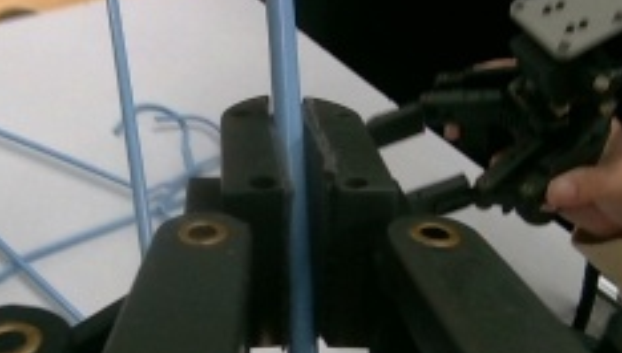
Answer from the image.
[request] Taking the point at (184, 155) as the closer one, how much farther is the point at (570, 264) in meters? Use a full sentence.
[reply] From the camera, the point at (570, 264) is more distant than the point at (184, 155) by 0.098 metres.
[request] For my depth test, please say which of the point at (102, 287) and the point at (301, 181) is the farther object. Use a full sentence.
[reply] Depth comparison of the point at (102, 287) and the point at (301, 181): the farther is the point at (102, 287).
[request] distance camera the point at (471, 139)
Measure in meters. Use a full sentence.
[reply] The z-distance from the camera to the point at (471, 139) is 0.391 metres.
[request] Based on this photo, what's the distance between the point at (570, 264) and the point at (301, 181) in meters? Use a full sentence.
[reply] The direct distance between the point at (570, 264) and the point at (301, 181) works out to 0.492 metres.
[request] the depth at the point at (272, 298) in meters? Use a full sentence.
[reply] In camera coordinates, the point at (272, 298) has a depth of 0.090 metres.
[request] What's the as-the-crow-flies distance from the point at (272, 298) to the point at (102, 287) in meters? Use a full sentence.
[reply] The distance separating the point at (272, 298) and the point at (102, 287) is roughly 0.270 metres.
[request] Less than 0.2 metres from the camera: is that where the point at (333, 118) is? (yes/no)
[reply] yes
